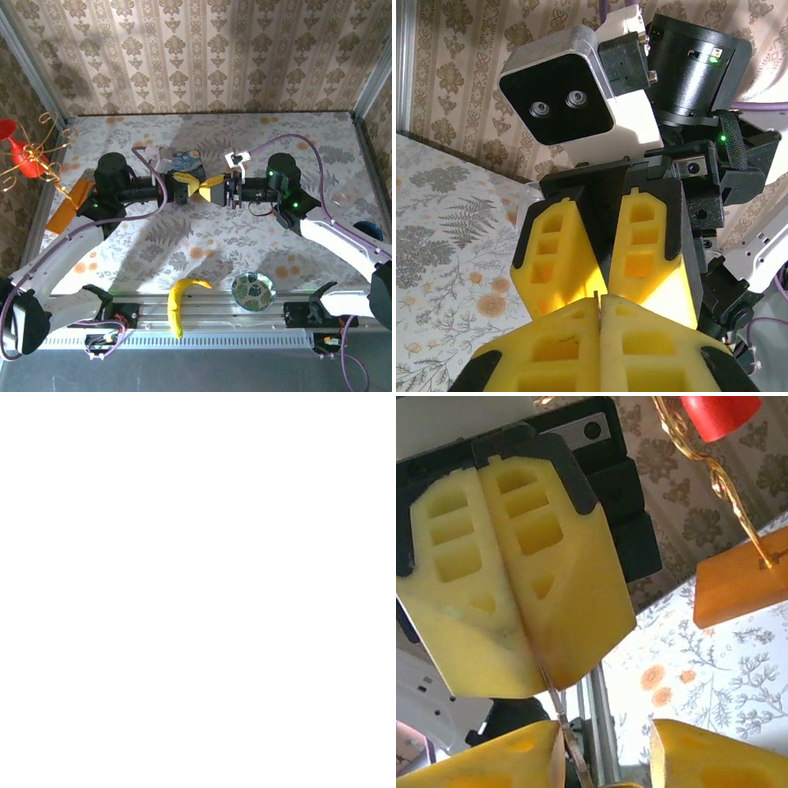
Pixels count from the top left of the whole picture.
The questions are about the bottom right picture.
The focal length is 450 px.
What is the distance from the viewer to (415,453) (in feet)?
0.488

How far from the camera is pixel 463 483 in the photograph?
0.382ft

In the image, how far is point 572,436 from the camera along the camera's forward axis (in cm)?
15.5

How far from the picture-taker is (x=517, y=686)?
0.093 meters

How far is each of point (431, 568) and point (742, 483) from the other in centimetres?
67.7

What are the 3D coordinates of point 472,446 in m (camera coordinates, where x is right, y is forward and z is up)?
(-0.035, 0.130, 0.043)

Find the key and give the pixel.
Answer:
[579,765]

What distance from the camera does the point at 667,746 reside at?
7.8 centimetres

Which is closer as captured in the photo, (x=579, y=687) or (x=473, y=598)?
(x=473, y=598)

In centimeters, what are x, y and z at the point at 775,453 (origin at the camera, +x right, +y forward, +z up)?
(28.4, 67.6, 21.4)

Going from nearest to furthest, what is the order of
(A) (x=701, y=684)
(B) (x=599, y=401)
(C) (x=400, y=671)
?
(B) (x=599, y=401) → (C) (x=400, y=671) → (A) (x=701, y=684)

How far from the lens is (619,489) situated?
159 millimetres

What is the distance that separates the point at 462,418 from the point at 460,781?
0.114 m

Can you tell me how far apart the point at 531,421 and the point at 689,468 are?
56.9cm

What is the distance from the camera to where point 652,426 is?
2.112 ft

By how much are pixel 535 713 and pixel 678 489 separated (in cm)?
41.4

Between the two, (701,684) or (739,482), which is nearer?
(701,684)

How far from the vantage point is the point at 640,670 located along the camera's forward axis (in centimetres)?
59.6
